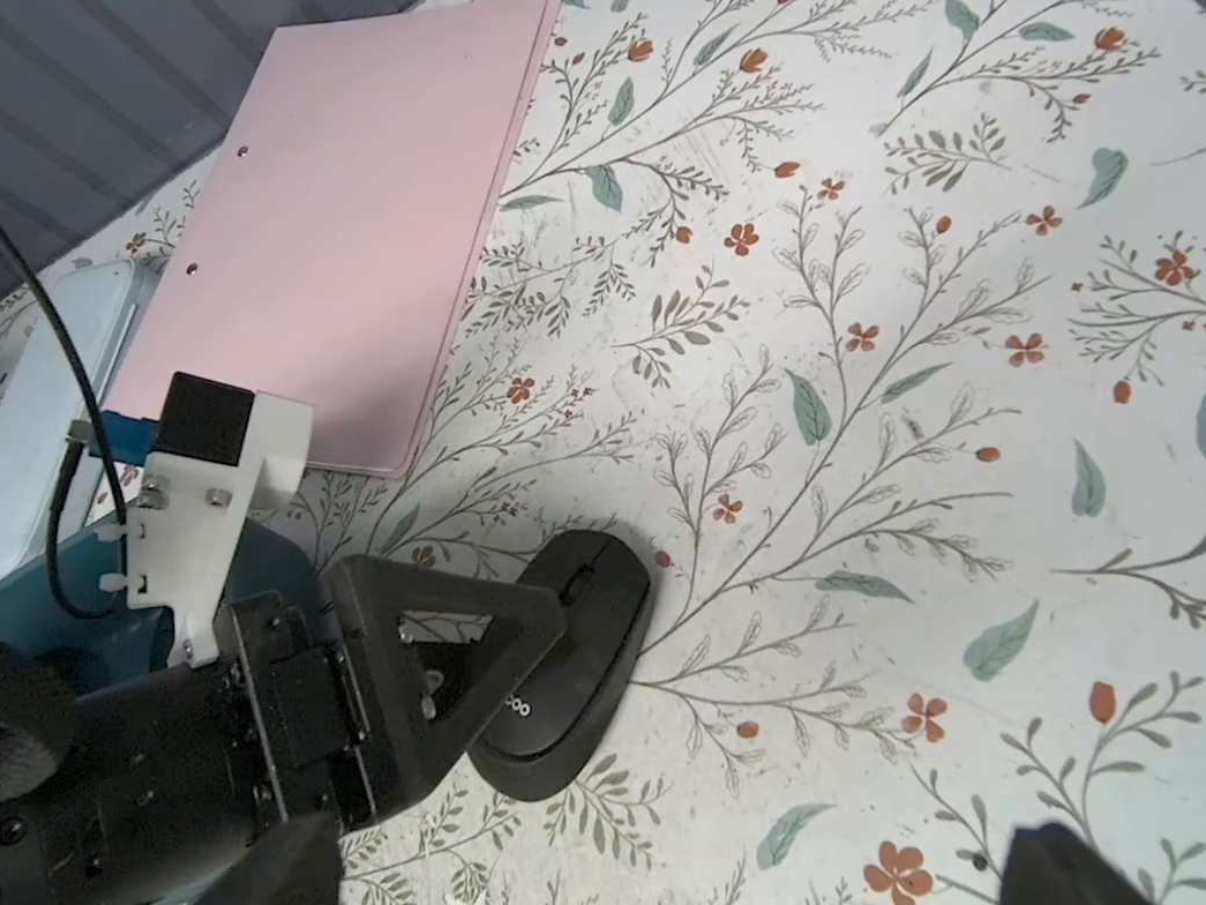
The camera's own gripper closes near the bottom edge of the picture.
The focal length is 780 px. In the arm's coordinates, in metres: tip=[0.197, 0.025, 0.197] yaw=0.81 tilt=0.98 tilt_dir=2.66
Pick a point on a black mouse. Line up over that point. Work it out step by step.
Black mouse: pixel (539, 739)
Where the gripper would land: (903, 848)
Gap right in the picture ~ -0.121 m
Gap up in the picture ~ 0.031 m
Picture right, in the arm's axes = (cos(yaw), sin(yaw)) = (cos(0.81), sin(0.81)) = (0.689, 0.724)
Picture up, in the arm's axes = (-sin(yaw), cos(yaw)) = (-0.724, 0.689)
Move = gap right * picture right + gap up * picture up = -0.121 * (0.689, 0.724) + 0.031 * (-0.724, 0.689) = (-0.106, -0.066) m
Target = tip + move = (0.197, 0.025) + (-0.106, -0.066) = (0.091, -0.041) m
Length of the move = sqrt((-0.106)**2 + (-0.066)**2) = 0.125 m
Lined up already (within 0.02 m)? 0.125 >= 0.02, so no
